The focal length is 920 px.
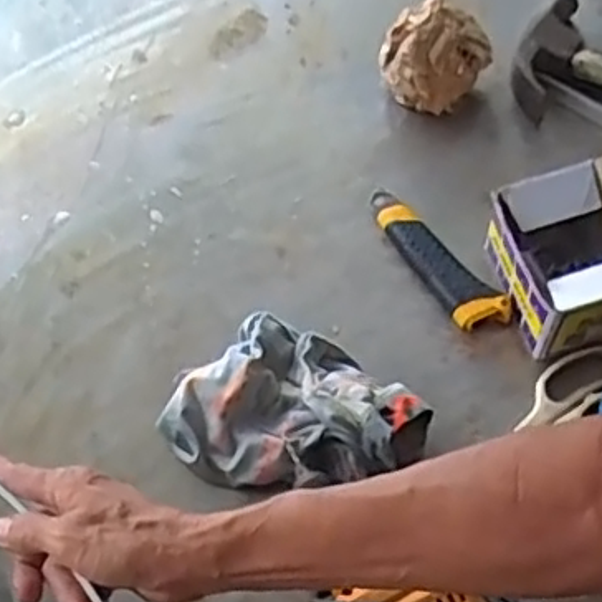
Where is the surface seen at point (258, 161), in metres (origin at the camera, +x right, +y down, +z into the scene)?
(-0.038, -0.121, 0.834)

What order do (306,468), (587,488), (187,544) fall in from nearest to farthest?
(587,488), (187,544), (306,468)

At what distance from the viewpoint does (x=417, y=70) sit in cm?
79.7

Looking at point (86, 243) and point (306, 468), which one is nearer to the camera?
point (306, 468)

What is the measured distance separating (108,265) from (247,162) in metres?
0.156

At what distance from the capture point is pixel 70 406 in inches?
28.25

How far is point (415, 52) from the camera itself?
31.21 inches

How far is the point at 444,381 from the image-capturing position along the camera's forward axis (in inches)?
28.21

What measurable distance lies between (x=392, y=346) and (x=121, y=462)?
0.758 feet

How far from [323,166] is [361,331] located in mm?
171

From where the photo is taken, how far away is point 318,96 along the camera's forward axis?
2.802 feet

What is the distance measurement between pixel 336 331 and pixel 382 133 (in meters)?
0.206

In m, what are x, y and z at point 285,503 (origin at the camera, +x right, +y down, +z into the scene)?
(-0.008, 0.105, 0.471)

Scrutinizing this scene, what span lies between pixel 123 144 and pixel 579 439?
1.766 feet

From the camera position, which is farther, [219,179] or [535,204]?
[219,179]

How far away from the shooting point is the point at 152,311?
0.755m

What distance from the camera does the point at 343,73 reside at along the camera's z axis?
86.9cm

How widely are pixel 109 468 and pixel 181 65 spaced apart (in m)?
0.385

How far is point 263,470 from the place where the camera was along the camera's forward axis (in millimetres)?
665

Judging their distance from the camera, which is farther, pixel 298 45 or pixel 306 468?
pixel 298 45

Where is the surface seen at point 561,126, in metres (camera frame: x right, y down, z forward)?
(0.225, -0.148, 0.825)

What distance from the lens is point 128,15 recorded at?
35.96 inches

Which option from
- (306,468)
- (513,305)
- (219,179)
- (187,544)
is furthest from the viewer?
(219,179)
